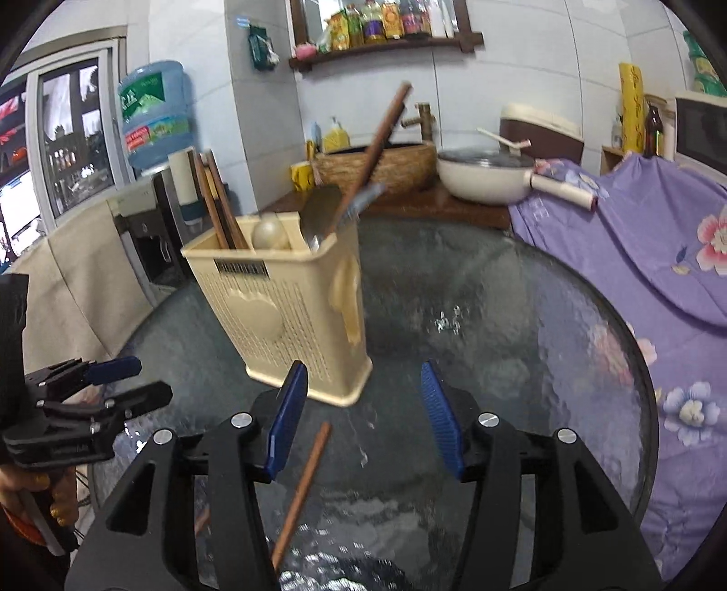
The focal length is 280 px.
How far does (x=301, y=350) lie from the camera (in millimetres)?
217

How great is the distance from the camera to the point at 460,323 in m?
0.321

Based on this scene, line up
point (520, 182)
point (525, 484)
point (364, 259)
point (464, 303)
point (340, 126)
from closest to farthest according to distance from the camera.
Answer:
point (525, 484), point (464, 303), point (364, 259), point (520, 182), point (340, 126)

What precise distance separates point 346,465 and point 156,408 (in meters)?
0.151

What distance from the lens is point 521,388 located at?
22.9 cm

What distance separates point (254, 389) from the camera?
27.3cm

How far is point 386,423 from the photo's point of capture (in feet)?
0.744

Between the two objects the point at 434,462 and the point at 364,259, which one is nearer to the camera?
the point at 434,462

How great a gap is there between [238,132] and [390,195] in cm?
55.7

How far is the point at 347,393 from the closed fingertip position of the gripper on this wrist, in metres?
0.128

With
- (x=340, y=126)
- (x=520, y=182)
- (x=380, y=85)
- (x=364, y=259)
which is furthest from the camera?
(x=340, y=126)

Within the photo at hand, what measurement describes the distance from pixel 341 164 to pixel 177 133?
0.605 m

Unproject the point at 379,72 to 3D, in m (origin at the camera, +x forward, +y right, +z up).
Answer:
(0.852, 0.062, 0.870)

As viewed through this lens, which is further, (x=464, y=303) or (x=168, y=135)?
(x=168, y=135)

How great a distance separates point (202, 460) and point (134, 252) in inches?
47.09

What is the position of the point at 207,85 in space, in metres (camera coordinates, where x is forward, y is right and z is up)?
(0.664, -0.547, 0.730)

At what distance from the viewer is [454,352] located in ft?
0.932

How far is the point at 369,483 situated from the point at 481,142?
3.683 feet

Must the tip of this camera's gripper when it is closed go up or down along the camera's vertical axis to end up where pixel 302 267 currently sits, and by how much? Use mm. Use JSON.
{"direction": "up", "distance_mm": 52}

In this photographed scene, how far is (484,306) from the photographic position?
1.119 feet

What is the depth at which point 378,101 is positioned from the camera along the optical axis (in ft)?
3.047

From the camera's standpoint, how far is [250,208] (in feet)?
3.008

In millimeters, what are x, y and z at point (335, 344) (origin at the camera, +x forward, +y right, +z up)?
(205, -21, -38)

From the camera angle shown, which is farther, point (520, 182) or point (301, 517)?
point (520, 182)

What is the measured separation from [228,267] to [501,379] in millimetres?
263

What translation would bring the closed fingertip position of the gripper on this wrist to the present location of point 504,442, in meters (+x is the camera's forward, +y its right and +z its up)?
(-0.069, 0.037, -0.004)

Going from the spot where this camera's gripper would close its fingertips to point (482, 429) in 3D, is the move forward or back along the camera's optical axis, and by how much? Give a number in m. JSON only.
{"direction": "back", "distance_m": 0.062}
